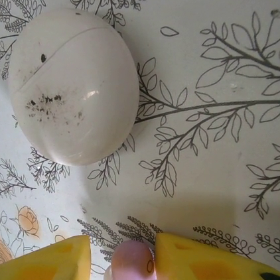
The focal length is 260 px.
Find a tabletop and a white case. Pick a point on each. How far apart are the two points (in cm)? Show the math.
Tabletop: at (252, 122), depth: about 6.6 cm
White case: at (72, 85), depth: about 7.1 cm
Gap across the image: about 4.8 cm
Depth gap = 7.1 - 6.6 = 0.5 cm
Total distance = sqrt(gap across the image^2 + depth gap^2) = sqrt(4.8^2 + 0.5^2) = 4.8 cm
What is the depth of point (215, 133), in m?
0.073
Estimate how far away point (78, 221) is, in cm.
11.6
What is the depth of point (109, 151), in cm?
8.1
